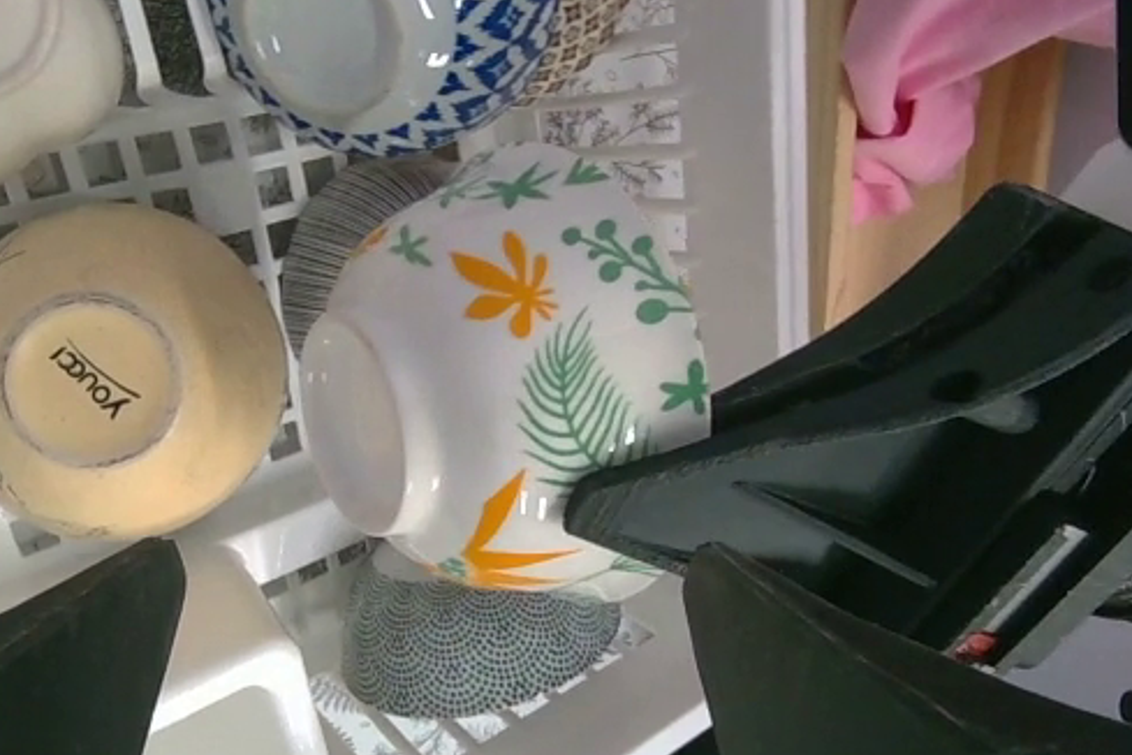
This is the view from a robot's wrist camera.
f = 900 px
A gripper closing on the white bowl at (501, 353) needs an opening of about 8.8 centimetres.
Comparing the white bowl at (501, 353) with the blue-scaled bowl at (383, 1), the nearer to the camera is the white bowl.
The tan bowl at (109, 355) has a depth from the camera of 24.6 centimetres.
